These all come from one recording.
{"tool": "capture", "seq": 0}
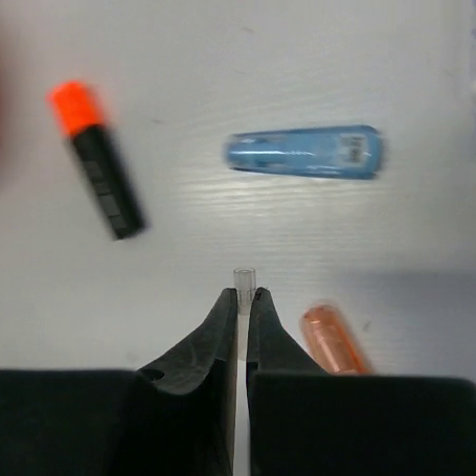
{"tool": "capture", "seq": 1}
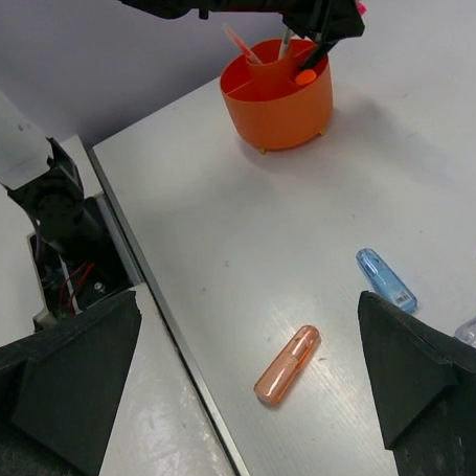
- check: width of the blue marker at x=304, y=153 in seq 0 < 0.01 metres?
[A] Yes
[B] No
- [B]
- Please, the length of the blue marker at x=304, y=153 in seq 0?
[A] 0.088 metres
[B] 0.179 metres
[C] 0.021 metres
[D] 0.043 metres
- [A]
